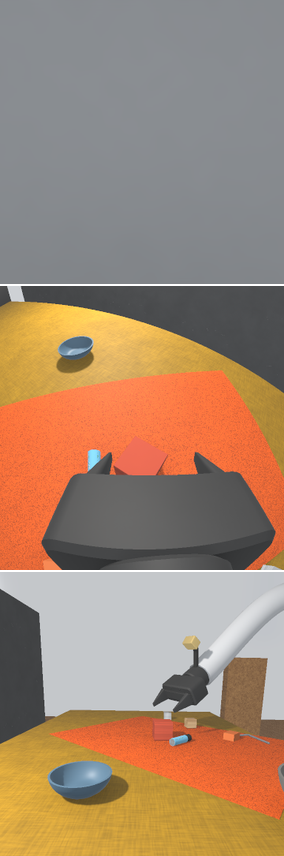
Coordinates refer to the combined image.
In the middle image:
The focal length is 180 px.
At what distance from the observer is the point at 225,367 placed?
0.39 meters

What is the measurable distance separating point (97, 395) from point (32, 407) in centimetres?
13.1

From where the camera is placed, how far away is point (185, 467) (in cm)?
24.7

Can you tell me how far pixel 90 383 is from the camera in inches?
12.83

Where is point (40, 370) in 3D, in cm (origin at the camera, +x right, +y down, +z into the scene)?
(-23.5, -13.2, 34.4)

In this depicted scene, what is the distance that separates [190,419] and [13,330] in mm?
710

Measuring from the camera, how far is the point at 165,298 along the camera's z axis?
48.5 centimetres

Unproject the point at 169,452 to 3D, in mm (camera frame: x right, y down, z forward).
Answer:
(41, 37, 258)

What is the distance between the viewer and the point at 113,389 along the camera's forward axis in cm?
31.9

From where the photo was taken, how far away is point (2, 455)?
0.23 meters

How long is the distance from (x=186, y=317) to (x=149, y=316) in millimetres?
153

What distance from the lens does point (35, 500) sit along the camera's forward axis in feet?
0.67

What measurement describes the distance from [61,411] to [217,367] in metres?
0.36

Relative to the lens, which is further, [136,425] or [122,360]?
[122,360]

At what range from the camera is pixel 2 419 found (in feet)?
0.89
